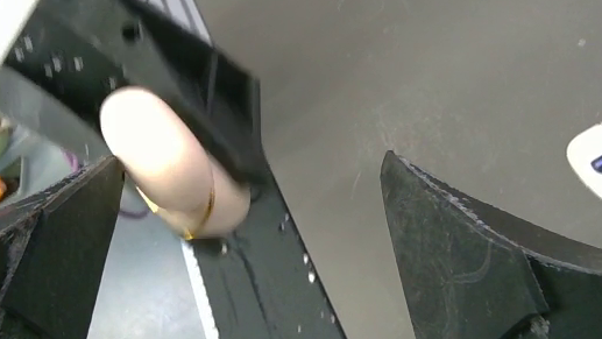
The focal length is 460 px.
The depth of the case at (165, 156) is 0.140 m.
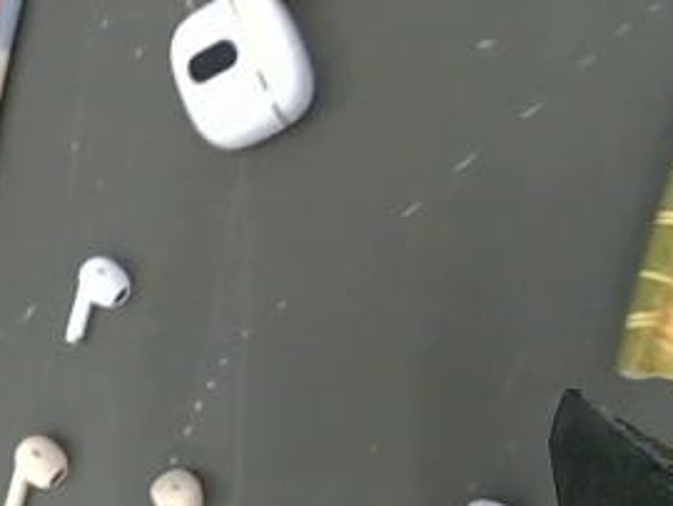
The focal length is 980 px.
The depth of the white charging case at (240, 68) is 0.325 m.
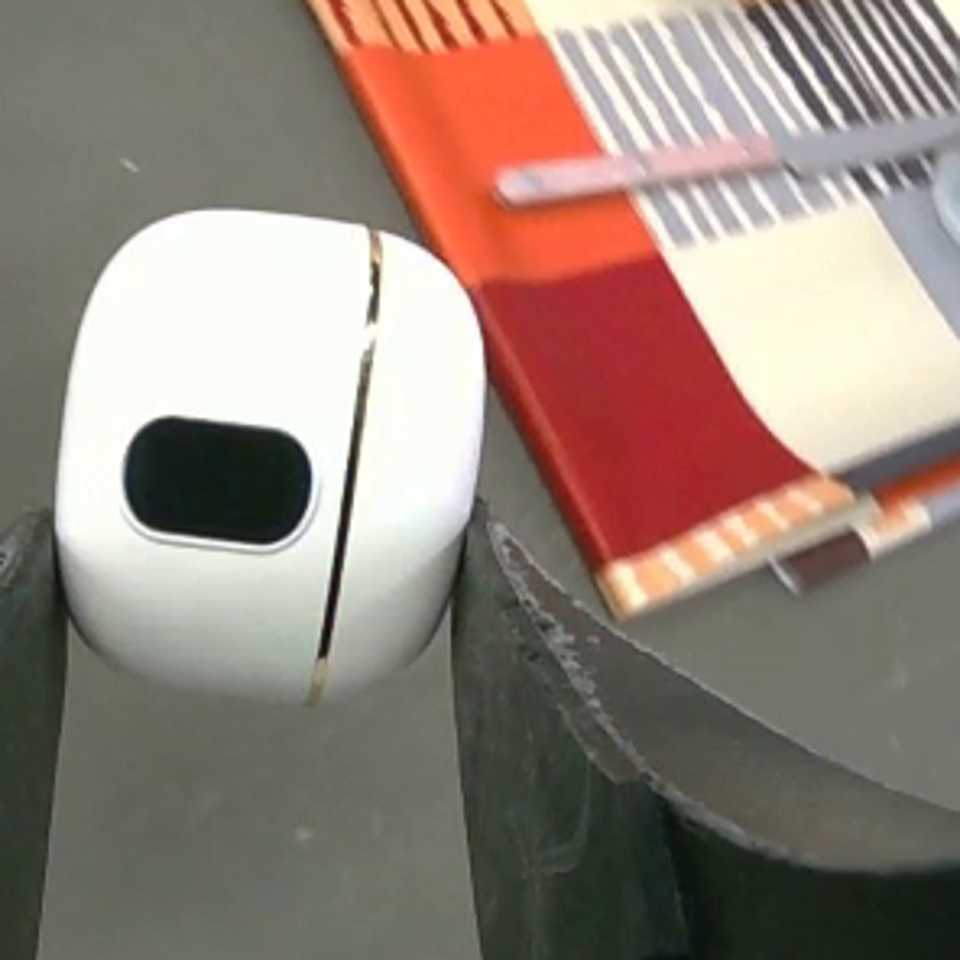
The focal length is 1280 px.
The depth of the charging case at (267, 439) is 0.127 m.
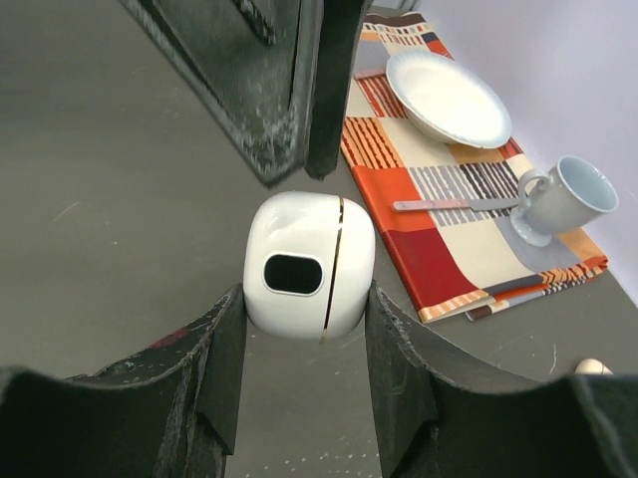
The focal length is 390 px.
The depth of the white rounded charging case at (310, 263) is 0.127 m.
